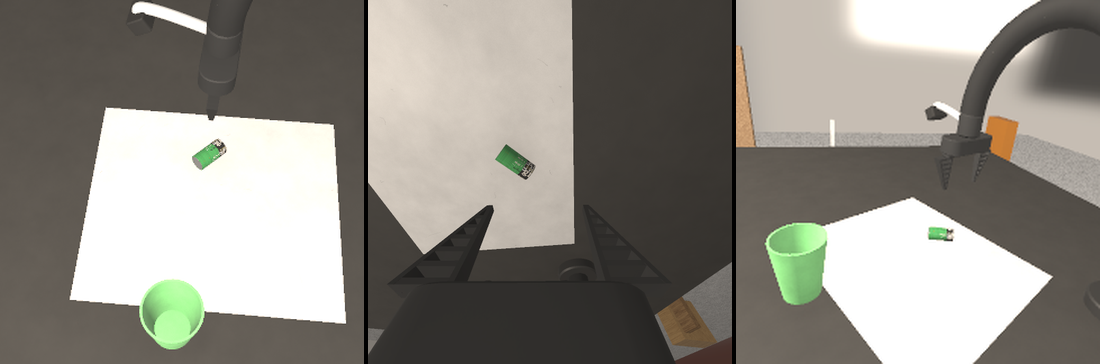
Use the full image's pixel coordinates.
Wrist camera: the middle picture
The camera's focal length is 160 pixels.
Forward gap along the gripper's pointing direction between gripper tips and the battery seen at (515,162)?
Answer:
About 4 inches.
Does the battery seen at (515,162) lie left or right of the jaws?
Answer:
Left.
